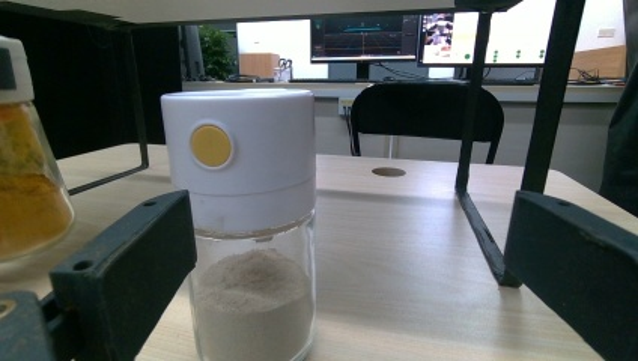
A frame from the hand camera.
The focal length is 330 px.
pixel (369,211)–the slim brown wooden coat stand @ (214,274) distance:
not found
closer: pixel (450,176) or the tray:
not in the image
pixel (373,20) range from camera:
179.5 centimeters
orange jar visible:
yep
